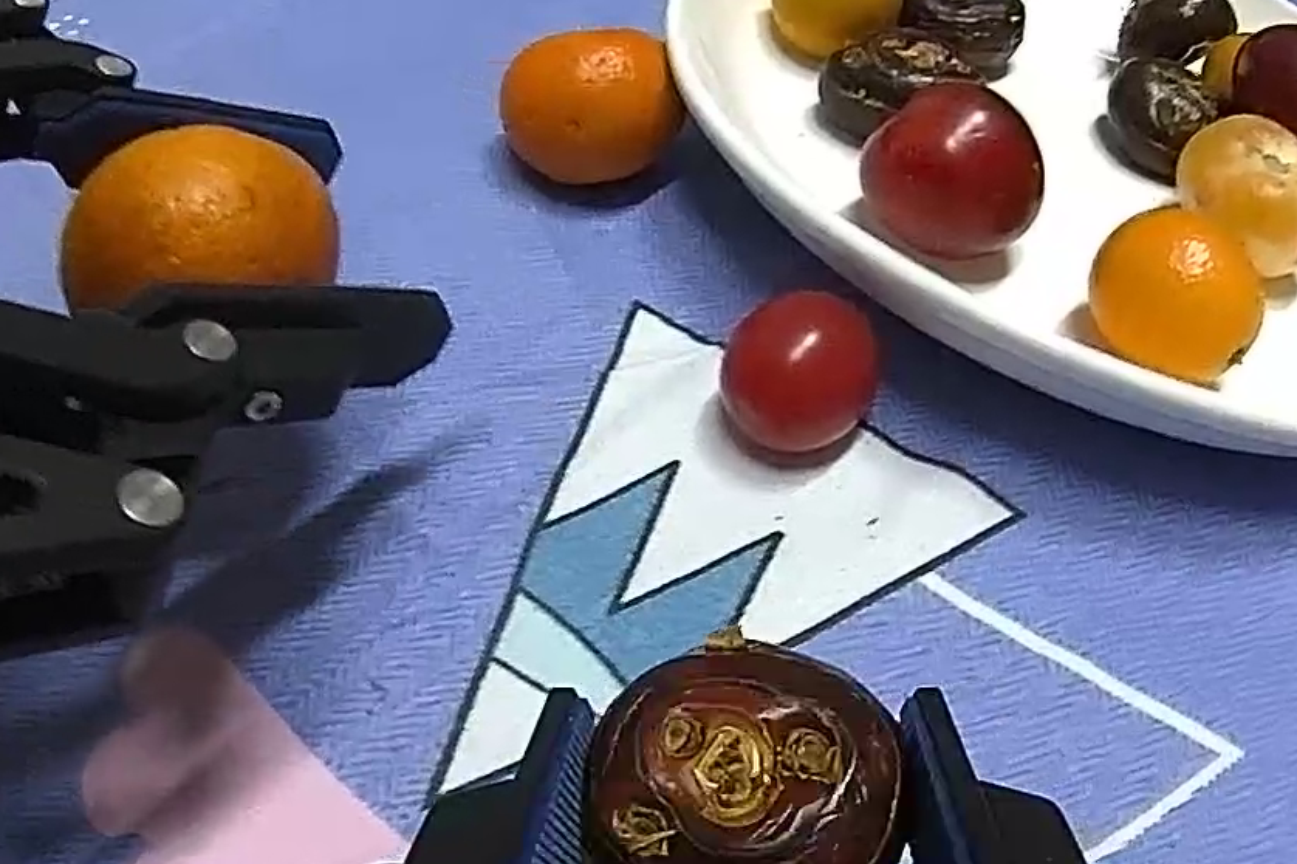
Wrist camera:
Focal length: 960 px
Input: If fog creeps into the image from the top edge, which of the tangerine seen at [188, 205] or the dark brown fruit seen at [746, 778] is swallowed first?
A) the tangerine
B) the dark brown fruit
Output: A)
Input: If a vertical line swept across the image from right to left, which would it hit last: the red tomato seen at [799, 380] or the tangerine seen at [188, 205]?
A) the tangerine
B) the red tomato
Output: A)
Input: With a barrier placed midway between the tangerine seen at [188, 205] and the red tomato seen at [799, 380], which side of it in the image, right or left, would the arm reach to grab the tangerine seen at [188, 205]?
A) left
B) right
Output: A)
Input: Suppose a leash fixed at the camera lets a toy go as far as the red tomato seen at [799, 380] at most. Could the toy get to the dark brown fruit seen at [746, 778]?
A) yes
B) no
Output: A)
Input: A rangefinder aimed at the dark brown fruit seen at [746, 778] accidentally measured the red tomato seen at [799, 380] instead. Is the resulting reading for the dark brown fruit seen at [746, 778] too high or too low?
A) too high
B) too low
Output: A)
